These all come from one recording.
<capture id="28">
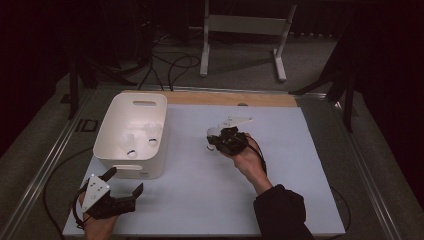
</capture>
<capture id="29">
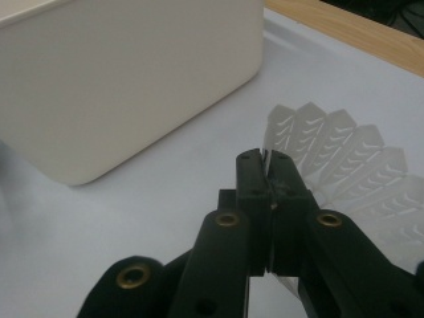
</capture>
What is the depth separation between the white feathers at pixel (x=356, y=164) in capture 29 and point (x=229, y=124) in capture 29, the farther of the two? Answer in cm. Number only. 12.5
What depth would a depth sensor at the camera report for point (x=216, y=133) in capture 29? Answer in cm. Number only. 28.3
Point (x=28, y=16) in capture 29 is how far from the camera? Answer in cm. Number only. 15.3
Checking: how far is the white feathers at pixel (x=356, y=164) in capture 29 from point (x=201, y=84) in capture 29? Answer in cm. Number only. 15.5
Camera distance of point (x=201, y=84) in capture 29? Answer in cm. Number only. 26.2
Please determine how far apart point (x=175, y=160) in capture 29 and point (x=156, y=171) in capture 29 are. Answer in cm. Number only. 2.0
